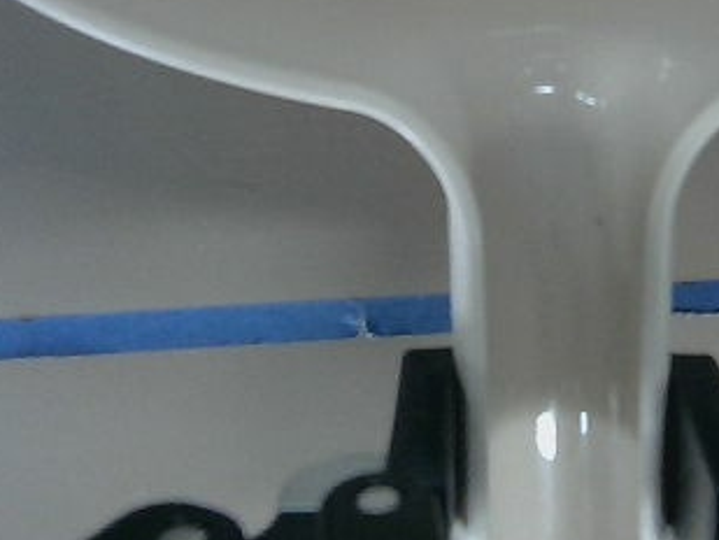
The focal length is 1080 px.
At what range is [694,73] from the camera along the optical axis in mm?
150

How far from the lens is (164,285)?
224 mm

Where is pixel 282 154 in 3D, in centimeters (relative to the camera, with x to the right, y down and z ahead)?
(-1.5, -2.3, 21.2)

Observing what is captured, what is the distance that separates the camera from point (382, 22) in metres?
0.17

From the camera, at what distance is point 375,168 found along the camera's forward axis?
8.39 inches

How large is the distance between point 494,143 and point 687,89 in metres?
0.03

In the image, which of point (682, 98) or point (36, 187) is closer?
point (682, 98)

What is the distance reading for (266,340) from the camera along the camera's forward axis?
0.23m

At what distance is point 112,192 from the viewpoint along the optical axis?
0.22 metres

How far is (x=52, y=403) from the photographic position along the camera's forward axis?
9.27 inches

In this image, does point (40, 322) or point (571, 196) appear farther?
point (40, 322)

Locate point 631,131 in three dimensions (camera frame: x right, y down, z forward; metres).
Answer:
(0.039, -0.020, 0.152)

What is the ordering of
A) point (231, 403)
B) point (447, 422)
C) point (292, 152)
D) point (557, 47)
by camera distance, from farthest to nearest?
1. point (231, 403)
2. point (292, 152)
3. point (557, 47)
4. point (447, 422)

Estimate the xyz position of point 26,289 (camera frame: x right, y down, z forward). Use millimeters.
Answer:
(-66, 4, 226)

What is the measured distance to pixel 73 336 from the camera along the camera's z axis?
0.752 feet

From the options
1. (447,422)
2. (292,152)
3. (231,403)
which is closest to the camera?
(447,422)

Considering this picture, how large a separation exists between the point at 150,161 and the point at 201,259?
0.02 m

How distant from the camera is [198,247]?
221 mm

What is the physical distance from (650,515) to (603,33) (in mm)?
71

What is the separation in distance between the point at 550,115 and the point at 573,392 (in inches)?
1.60

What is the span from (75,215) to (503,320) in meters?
0.10

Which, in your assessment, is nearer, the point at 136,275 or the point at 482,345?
the point at 482,345

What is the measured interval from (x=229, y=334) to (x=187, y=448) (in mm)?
29
